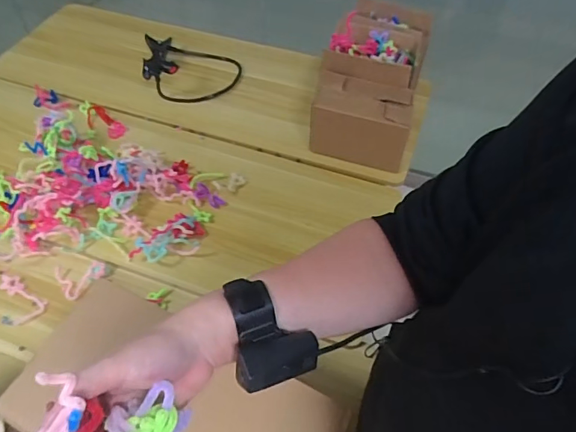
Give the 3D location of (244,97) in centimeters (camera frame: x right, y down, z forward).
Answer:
(-12.7, -34.8, 130.9)

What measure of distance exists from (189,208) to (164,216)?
0.061 meters

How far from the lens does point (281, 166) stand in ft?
3.711

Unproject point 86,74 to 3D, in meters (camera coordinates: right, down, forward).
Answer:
(-0.678, -0.476, 1.502)

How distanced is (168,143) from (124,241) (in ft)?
1.110

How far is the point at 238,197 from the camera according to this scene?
41.66 inches

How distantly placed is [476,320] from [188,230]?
2.448 feet

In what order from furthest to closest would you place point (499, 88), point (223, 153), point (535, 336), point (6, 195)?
point (499, 88) → point (223, 153) → point (6, 195) → point (535, 336)

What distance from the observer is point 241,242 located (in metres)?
0.987

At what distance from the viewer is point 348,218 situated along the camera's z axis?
1.031 meters

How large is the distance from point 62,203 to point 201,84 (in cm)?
57.8

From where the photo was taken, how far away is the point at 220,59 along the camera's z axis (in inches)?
56.58

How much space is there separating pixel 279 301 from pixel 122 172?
0.723 metres

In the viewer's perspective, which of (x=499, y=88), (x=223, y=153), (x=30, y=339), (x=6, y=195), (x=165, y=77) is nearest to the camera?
(x=30, y=339)

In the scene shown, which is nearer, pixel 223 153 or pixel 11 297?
pixel 11 297

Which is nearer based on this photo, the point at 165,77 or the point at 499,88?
the point at 165,77

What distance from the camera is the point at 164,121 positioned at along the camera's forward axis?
49.88 inches

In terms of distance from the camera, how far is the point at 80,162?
3.538ft

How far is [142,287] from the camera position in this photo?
36.61 inches

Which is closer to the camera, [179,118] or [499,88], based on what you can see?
[179,118]

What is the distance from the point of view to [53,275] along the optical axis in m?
0.952

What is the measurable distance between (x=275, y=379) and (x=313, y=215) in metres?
0.693

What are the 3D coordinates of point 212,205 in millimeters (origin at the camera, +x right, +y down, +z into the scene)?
(-178, -25, 1044)
